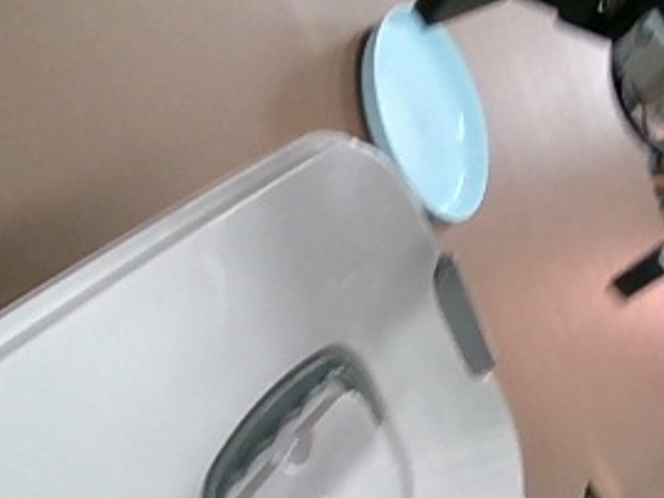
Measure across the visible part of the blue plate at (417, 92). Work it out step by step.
Physical span ≈ 18.3 cm
Edge pixels: (390, 14), (458, 219)
Span in the image = √((458 − 390)² + (219 − 14)²) = 216 px
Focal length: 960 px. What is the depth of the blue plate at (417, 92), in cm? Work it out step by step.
Depth = focal length × physical span ÷ span in the image = 960 × 18.3 ÷ 216 = 81.3 cm
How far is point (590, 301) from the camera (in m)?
1.16
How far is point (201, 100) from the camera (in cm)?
59.2
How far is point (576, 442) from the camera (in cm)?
104.3
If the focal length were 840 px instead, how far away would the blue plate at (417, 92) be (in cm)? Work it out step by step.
Depth = focal length × physical span ÷ span in the image = 840 × 18.3 ÷ 216 = 71.2 cm
